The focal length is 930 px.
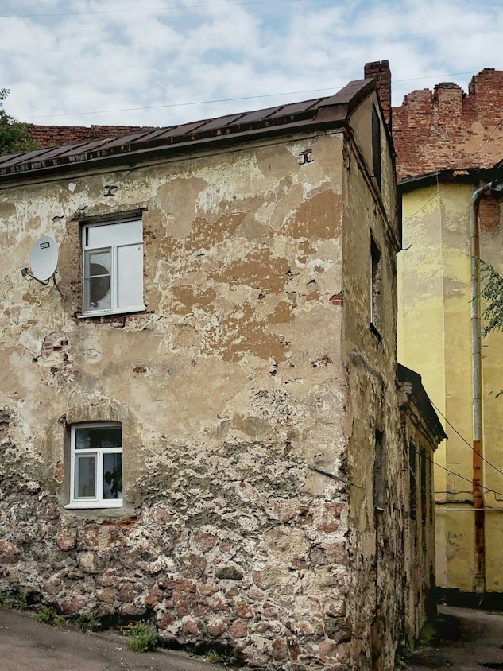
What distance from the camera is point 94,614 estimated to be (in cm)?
1179

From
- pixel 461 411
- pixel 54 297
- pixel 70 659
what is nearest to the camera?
pixel 70 659

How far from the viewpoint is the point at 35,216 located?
13.1 m

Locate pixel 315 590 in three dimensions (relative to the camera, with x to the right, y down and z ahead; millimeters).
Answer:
(720, 2893, 10667)

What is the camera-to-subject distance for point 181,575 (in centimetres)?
1135

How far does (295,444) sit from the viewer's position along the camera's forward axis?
11094 mm

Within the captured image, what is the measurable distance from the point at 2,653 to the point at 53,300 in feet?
15.3

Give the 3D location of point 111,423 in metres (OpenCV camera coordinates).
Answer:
(-1.85, 1.16, 12.26)

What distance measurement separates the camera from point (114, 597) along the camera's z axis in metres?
11.7

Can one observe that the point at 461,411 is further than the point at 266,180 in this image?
Yes

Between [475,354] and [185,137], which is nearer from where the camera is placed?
[185,137]

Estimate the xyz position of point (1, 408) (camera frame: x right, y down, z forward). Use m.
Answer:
(-3.45, 1.00, 12.77)

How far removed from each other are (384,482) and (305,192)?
4863 millimetres

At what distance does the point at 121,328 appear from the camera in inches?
483

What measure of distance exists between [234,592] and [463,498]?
623 inches

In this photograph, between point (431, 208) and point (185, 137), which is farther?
point (431, 208)

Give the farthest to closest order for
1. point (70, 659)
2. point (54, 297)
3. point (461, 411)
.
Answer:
point (461, 411)
point (54, 297)
point (70, 659)

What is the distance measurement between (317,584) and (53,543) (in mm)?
3662

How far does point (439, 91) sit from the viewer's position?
2960 centimetres

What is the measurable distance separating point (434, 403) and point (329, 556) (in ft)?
52.9

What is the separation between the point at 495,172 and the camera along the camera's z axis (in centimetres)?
2642

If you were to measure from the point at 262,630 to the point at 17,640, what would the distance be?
293 cm

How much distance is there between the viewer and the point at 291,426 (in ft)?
36.6
